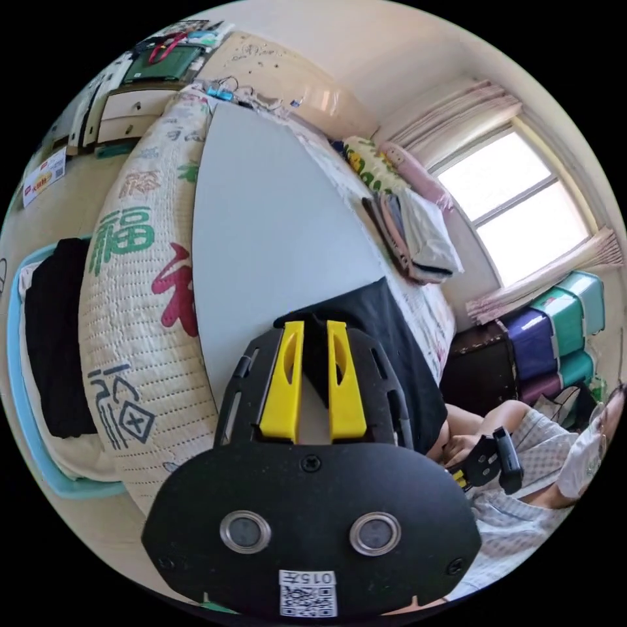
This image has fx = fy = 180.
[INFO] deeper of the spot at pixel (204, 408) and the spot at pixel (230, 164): spot at pixel (230, 164)
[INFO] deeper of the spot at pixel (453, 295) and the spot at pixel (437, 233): spot at pixel (453, 295)
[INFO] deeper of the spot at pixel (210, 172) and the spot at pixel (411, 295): spot at pixel (411, 295)
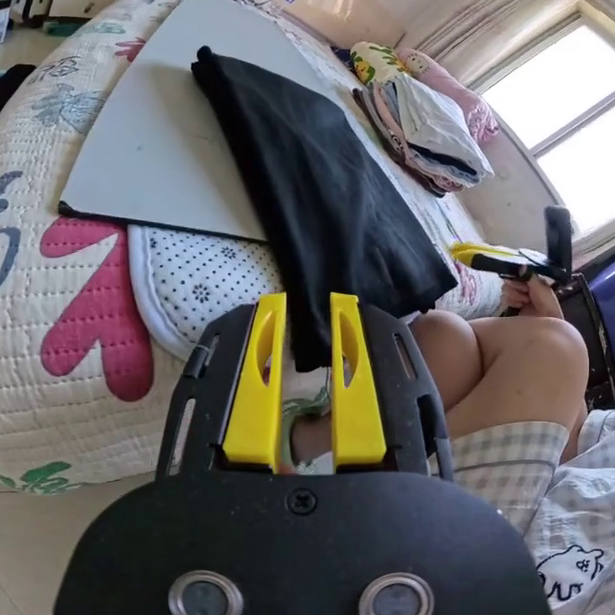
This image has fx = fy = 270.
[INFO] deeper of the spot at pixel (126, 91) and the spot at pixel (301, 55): spot at pixel (301, 55)
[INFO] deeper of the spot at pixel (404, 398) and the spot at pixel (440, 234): spot at pixel (440, 234)
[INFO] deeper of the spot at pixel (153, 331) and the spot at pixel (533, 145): spot at pixel (533, 145)
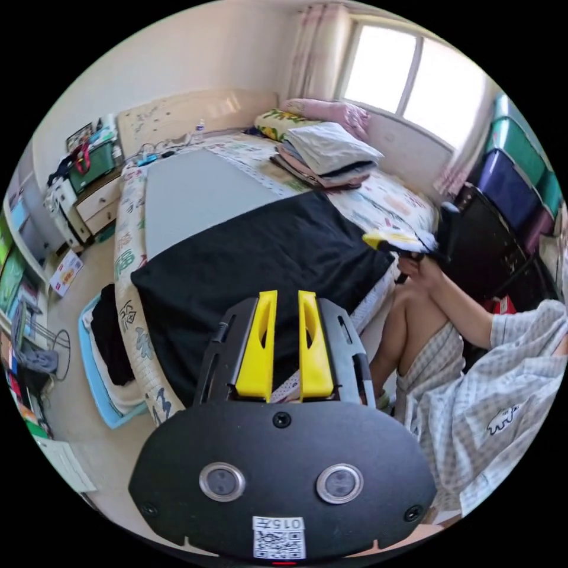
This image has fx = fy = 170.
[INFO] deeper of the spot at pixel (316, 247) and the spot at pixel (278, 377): spot at pixel (316, 247)
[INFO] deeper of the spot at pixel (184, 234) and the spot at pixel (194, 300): spot at pixel (184, 234)
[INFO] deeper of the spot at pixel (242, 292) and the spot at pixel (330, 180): spot at pixel (330, 180)
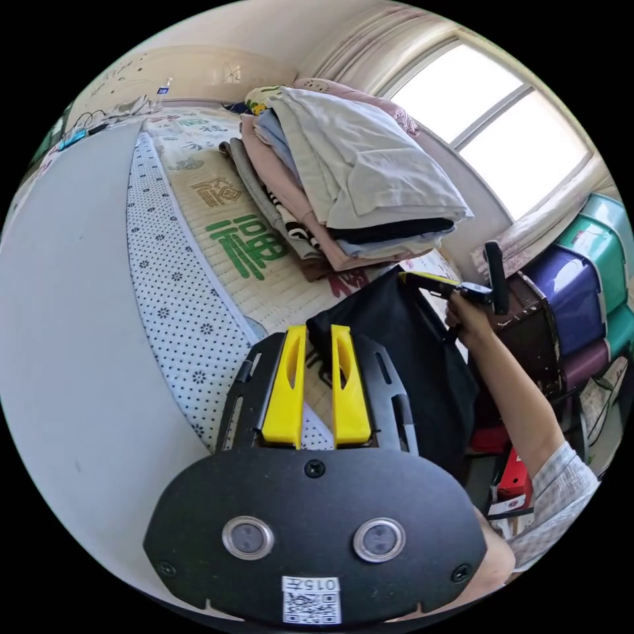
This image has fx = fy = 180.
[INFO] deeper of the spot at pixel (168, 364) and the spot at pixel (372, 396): spot at pixel (168, 364)
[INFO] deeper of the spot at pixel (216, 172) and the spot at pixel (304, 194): spot at pixel (216, 172)
